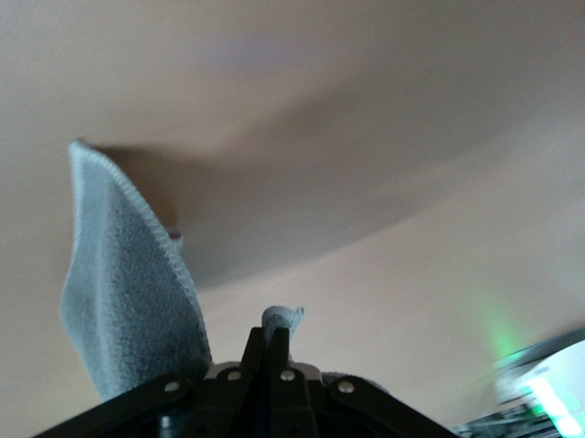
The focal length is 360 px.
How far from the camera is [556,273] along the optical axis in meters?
0.343

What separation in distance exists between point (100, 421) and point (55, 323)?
206 mm

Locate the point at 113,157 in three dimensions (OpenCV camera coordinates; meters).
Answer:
(-0.094, -0.033, 0.183)

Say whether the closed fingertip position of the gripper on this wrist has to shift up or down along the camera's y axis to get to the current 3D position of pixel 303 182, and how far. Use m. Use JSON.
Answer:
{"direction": "up", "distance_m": 0.083}

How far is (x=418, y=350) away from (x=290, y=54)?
352 millimetres

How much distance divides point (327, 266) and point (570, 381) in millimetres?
412

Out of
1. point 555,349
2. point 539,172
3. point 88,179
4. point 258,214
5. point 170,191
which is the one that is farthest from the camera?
point 555,349

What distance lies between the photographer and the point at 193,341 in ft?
0.502

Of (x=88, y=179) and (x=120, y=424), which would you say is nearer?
(x=120, y=424)

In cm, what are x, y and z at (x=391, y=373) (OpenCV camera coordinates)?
(11.7, 18.5, 42.4)

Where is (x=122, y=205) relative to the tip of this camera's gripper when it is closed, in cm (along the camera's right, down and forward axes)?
(-7.2, -6.7, 0.5)

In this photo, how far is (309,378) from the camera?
0.398ft

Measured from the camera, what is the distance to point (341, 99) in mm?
186

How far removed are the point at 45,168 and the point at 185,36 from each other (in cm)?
10.0

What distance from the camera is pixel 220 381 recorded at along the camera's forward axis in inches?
4.48

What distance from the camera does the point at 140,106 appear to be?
16.9 cm

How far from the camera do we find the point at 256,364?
12.8 centimetres

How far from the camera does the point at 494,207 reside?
263 millimetres

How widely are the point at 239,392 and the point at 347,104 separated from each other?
14.8cm

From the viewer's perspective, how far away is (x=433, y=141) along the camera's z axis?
0.215 m

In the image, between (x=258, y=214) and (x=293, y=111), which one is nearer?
(x=293, y=111)

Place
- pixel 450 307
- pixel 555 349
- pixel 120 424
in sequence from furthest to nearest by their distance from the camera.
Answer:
pixel 555 349 → pixel 450 307 → pixel 120 424

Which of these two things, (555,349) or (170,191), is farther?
(555,349)

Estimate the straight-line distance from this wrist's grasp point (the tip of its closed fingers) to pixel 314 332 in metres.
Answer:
0.174

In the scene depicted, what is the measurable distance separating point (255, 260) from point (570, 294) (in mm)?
352

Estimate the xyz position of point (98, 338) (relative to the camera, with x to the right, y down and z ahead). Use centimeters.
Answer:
(-9.9, 6.0, 17.7)

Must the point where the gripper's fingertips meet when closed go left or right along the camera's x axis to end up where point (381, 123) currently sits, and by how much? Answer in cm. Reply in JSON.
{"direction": "right", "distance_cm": 6.0}
